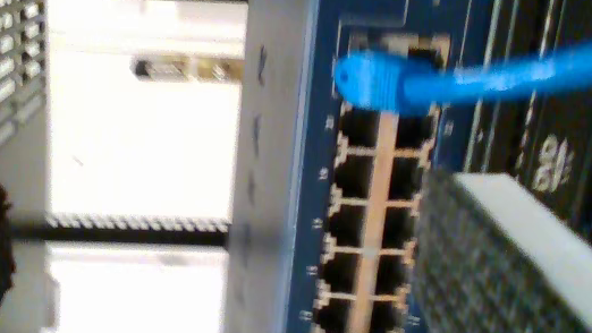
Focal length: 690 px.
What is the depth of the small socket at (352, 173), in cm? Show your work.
True span ≈ 1.2 cm
Opposite edges: (351, 198), (354, 155)
Span in the image = √((354 − 351)² + (198 − 155)²) = 43 px
Distance from the camera = focal length × true span ÷ span in the image = 690 × 1.2 ÷ 43 = 19.3 cm
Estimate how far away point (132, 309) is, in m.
3.104
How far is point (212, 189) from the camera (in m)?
2.901
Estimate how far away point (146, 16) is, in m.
2.776
